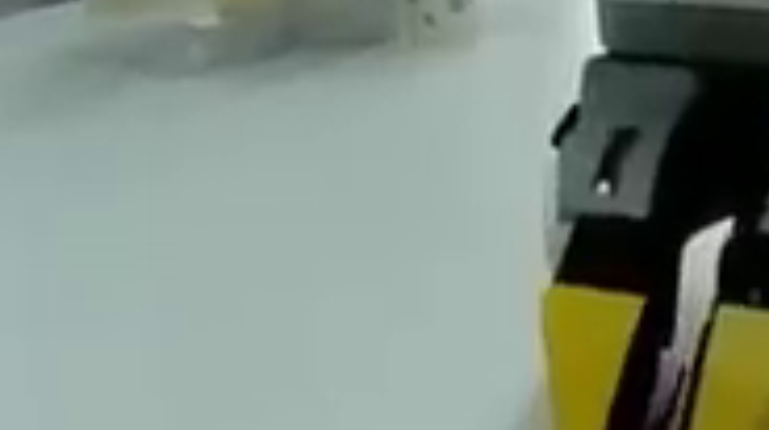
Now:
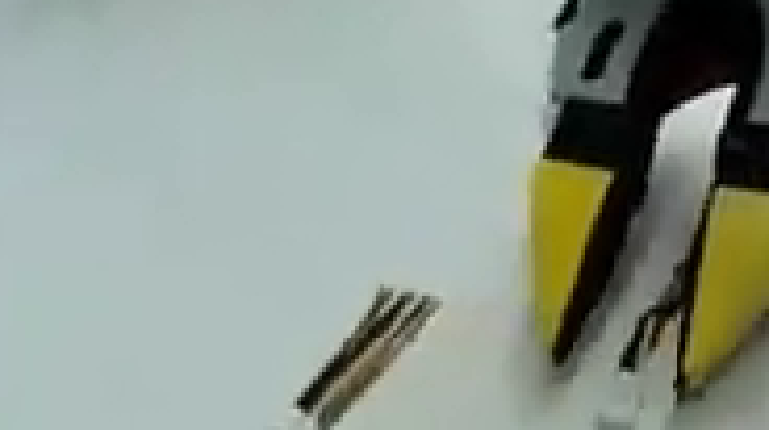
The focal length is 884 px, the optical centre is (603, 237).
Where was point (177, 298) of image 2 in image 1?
out of view
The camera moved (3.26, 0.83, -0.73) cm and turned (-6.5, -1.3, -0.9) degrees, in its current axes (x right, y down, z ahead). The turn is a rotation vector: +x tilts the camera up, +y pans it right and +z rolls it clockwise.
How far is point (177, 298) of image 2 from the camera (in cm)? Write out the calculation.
Match in image 1: out of view, so can't triangulate
Depth ≈ 23.3 cm
